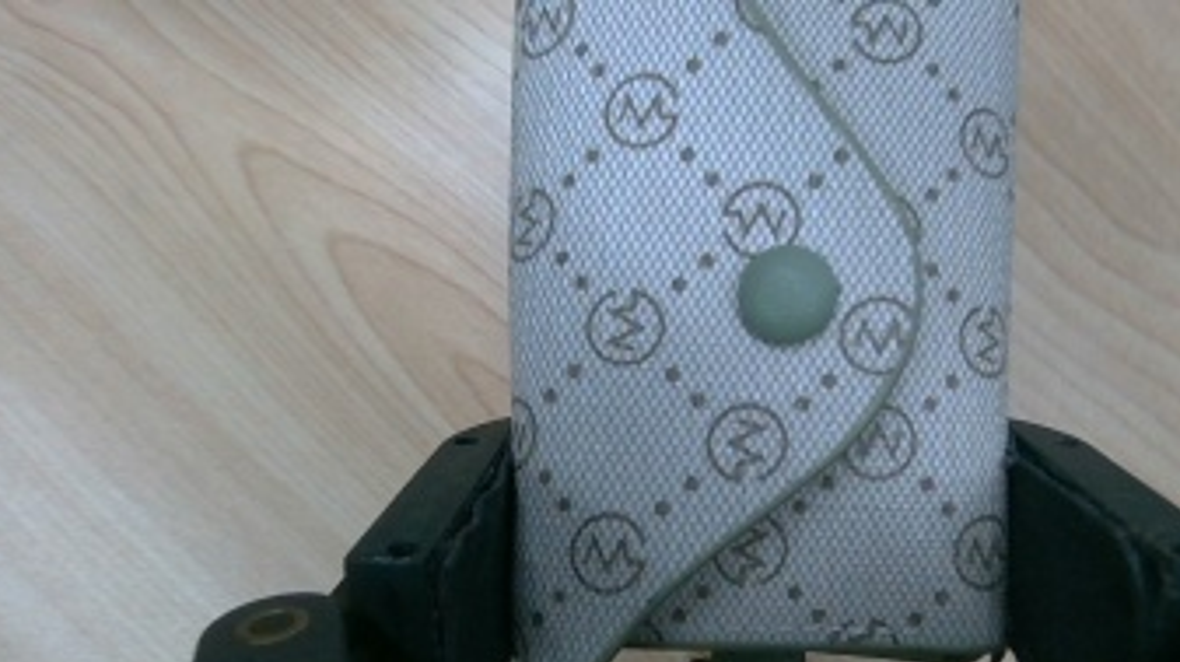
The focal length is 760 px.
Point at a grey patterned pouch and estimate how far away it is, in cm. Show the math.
Pixel: (758, 331)
Edges: (516, 350), (1003, 350)
Size in the image = 1003 - 516 = 487 px
Actual size ≈ 5.0 cm
Depth = focal length × actual size / size in the image = 760 × 5.0 / 487 = 7.8 cm
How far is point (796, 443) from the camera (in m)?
0.073
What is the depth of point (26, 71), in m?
0.168
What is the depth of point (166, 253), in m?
0.167
